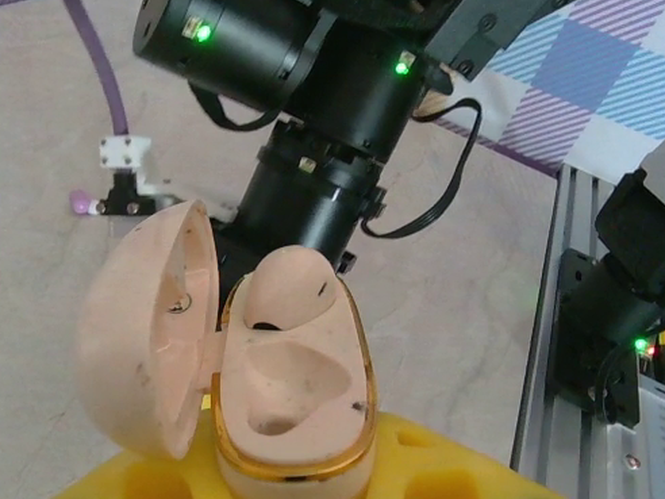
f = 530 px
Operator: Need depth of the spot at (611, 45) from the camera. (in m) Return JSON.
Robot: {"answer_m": 0.648}
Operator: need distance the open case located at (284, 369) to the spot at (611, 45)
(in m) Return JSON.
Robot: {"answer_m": 0.715}
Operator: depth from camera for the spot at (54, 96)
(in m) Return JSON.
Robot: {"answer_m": 0.518}
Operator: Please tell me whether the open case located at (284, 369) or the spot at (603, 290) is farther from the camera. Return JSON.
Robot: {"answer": "spot at (603, 290)"}
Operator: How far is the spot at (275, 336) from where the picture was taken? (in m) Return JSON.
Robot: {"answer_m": 0.078}
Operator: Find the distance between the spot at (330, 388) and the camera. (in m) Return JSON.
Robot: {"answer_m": 0.072}
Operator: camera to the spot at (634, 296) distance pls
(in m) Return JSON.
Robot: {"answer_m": 0.428}
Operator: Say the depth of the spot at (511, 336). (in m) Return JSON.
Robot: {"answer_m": 0.454}
